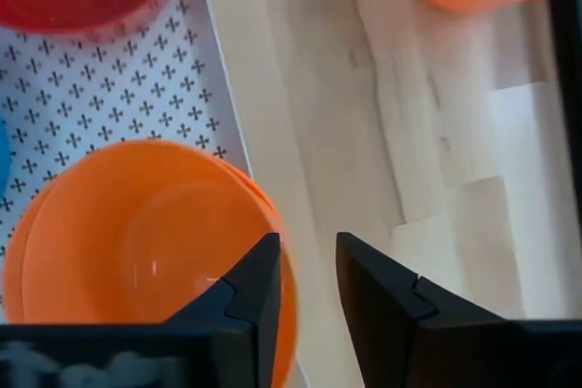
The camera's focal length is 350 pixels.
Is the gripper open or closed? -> The gripper is open.
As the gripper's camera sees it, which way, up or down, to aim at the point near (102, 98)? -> Up
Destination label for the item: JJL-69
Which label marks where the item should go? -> The item should go to JJL-69.
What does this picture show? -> A black two-fingered gripper is above a light wooden surface, beside nested orange bowls or cups resting on a white surface with a small dark cross pattern, with parts of red and blue items at the left edge.
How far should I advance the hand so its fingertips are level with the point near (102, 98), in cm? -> 9.3 cm
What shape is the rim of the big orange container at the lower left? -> Its rim is round.
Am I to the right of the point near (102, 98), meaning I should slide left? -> Yes
